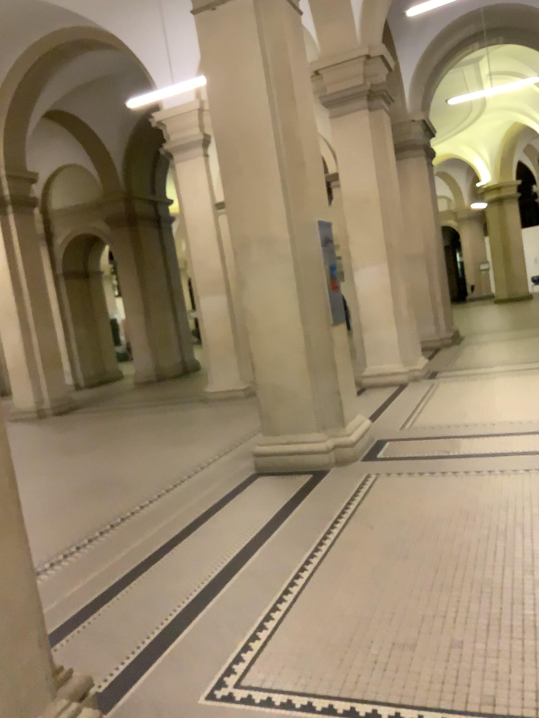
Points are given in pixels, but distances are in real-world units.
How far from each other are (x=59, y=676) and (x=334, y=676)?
1.00m

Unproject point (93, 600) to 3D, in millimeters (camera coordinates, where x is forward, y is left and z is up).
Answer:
(3197, 931, -1322)

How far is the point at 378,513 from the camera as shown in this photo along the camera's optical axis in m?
3.83

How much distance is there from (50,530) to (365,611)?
2.76 metres

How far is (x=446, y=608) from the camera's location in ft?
8.60

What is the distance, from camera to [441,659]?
2279 mm

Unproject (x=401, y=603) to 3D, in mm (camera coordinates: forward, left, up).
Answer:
(2727, -603, -1140)

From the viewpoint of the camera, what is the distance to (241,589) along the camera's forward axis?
122 inches

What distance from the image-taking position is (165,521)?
4.41 metres

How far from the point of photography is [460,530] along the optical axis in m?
3.40

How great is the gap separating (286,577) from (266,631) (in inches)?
19.7

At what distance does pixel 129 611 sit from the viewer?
304 centimetres

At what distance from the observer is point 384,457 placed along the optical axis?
196 inches

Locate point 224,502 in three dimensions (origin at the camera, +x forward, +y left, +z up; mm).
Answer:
(4629, 335, -1160)

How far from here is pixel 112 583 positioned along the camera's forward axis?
11.2 feet
